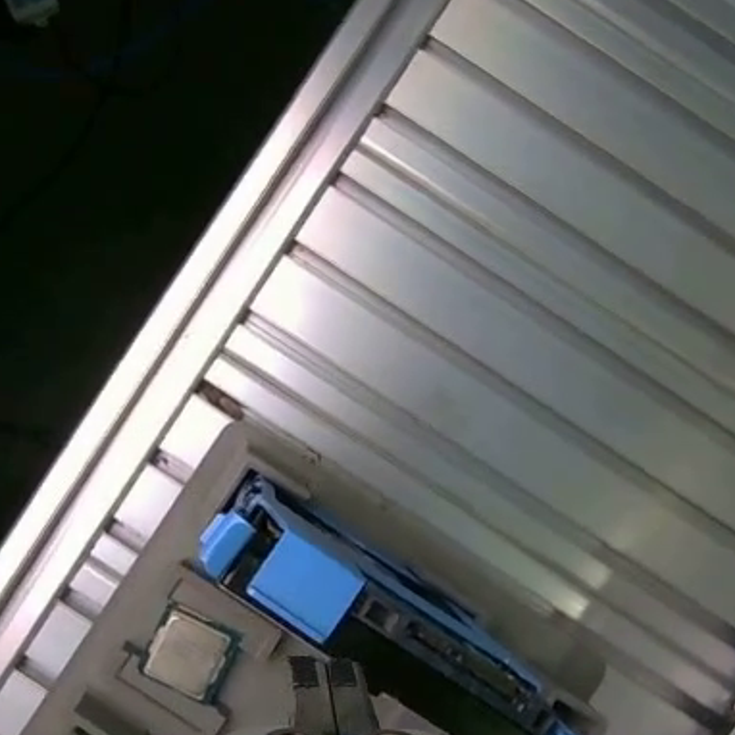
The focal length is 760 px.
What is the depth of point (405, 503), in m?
0.369
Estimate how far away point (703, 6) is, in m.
0.369
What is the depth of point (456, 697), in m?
0.212
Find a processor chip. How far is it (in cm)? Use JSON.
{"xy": [187, 651], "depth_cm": 34.7}
